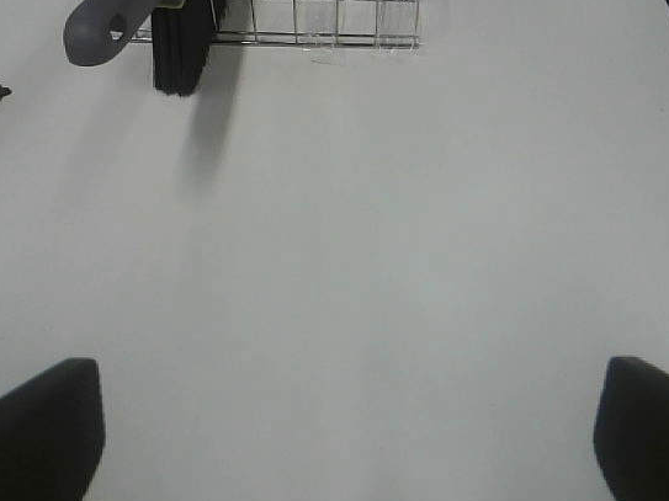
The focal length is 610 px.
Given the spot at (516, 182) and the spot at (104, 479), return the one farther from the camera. the spot at (516, 182)
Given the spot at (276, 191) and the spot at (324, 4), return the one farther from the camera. the spot at (324, 4)
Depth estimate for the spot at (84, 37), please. about 34.2 cm
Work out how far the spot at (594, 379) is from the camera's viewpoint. about 36.9 cm
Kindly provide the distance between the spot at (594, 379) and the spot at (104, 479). about 28.3 cm
